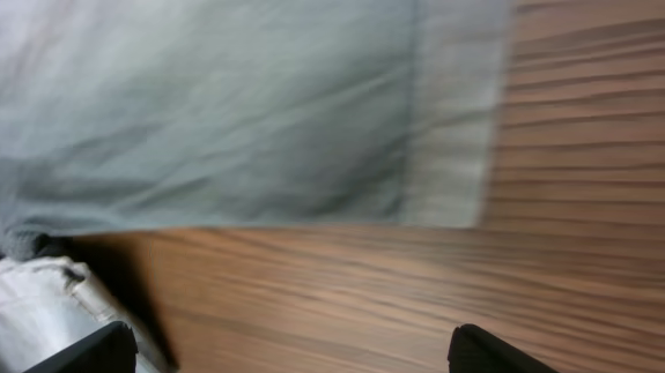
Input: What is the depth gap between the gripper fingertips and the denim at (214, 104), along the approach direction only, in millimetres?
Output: 142mm.
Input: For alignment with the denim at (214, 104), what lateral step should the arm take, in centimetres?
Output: Left: 4.4cm.
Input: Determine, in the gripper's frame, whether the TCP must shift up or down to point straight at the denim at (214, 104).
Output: Up.
